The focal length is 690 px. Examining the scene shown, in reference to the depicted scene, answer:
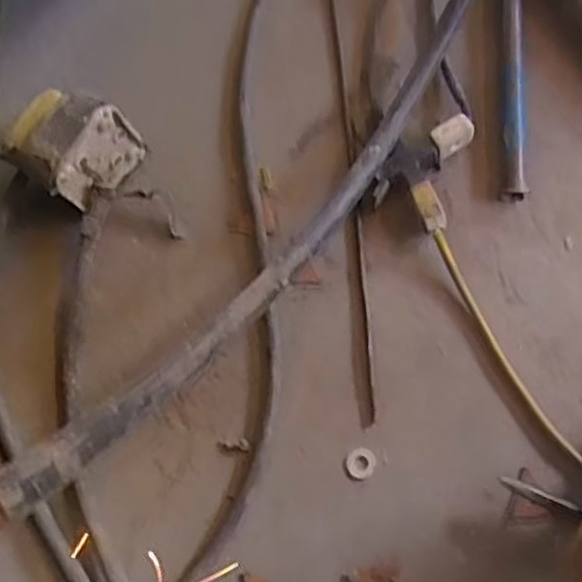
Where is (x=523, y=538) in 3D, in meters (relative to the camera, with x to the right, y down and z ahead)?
(0.183, 0.195, 0.530)

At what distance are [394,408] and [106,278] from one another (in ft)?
0.881

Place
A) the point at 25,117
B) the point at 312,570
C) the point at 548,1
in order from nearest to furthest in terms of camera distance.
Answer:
the point at 312,570
the point at 25,117
the point at 548,1

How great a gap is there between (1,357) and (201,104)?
425 millimetres

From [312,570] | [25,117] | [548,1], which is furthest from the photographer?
[548,1]

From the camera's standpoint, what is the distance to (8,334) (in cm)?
61.0

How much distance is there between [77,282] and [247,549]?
10.40 inches

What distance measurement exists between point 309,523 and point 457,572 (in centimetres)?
12.1

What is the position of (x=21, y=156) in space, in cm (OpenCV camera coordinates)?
(-21.5, -10.9, 57.8)

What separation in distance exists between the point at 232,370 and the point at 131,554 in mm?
159

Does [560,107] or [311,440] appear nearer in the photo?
[311,440]

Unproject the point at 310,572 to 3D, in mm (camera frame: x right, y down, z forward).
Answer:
(16, 218, 537)

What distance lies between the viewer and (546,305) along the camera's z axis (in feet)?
1.916

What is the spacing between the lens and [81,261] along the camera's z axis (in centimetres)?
60.8

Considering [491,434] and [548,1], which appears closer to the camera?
[491,434]

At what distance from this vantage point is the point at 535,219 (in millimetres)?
608

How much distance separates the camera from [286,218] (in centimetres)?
62.3

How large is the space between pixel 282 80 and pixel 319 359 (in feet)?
1.045

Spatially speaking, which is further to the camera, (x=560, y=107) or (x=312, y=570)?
(x=560, y=107)

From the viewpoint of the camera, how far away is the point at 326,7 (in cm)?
69.8

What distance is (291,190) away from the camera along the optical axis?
0.635 metres

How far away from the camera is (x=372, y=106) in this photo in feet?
2.160

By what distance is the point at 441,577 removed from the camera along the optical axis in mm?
529
